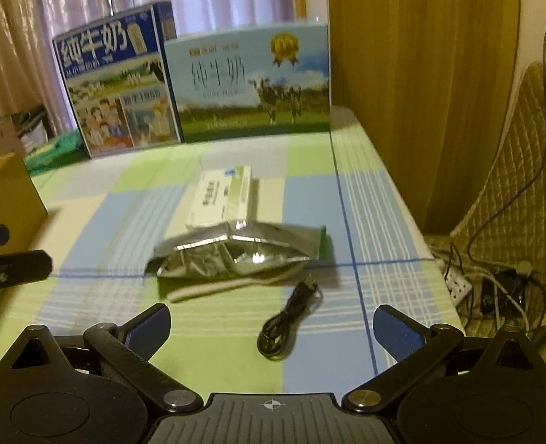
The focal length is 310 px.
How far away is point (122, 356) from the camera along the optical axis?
6.9 cm

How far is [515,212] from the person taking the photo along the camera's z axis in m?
0.58

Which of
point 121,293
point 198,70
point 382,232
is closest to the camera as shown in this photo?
point 121,293

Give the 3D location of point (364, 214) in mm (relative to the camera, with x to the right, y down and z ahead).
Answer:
(113, -10, 380)

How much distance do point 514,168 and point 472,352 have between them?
2.429ft

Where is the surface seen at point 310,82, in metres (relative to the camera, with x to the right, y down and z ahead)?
(0.064, -0.239, 0.501)

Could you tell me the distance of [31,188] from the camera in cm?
40.5

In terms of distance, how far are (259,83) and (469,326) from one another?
65.6 centimetres

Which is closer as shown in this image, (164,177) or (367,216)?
(367,216)

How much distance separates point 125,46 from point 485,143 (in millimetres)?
905

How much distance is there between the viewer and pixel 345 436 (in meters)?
0.05

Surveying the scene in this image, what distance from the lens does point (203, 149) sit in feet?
1.82

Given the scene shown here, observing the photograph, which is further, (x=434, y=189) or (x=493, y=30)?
(x=434, y=189)

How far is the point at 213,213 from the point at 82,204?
10.66 inches

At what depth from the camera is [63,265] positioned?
1.160ft

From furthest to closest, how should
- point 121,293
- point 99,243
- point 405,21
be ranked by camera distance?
point 405,21
point 99,243
point 121,293

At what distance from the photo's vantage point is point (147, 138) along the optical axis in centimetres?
57.1

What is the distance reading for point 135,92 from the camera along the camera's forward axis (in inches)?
20.06

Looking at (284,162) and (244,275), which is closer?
(244,275)

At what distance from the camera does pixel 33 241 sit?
39.9 centimetres

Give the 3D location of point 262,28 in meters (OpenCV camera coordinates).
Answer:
(-0.017, -0.314, 0.444)

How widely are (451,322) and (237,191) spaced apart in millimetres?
288

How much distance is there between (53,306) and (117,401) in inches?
13.75
